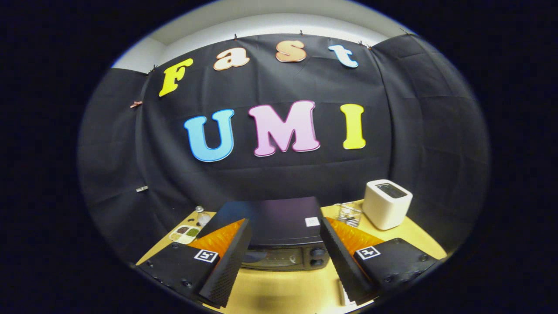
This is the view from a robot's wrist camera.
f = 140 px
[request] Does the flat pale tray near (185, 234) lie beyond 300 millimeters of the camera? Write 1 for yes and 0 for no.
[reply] 1
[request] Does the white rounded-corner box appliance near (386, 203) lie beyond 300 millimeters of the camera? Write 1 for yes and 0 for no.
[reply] 1
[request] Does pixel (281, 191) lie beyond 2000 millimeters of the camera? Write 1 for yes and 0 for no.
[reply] 0
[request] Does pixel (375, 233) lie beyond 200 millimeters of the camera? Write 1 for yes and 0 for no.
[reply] 1
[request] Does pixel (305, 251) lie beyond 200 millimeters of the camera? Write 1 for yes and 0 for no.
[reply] 1
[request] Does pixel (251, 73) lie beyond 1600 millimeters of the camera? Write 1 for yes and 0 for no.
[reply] 0
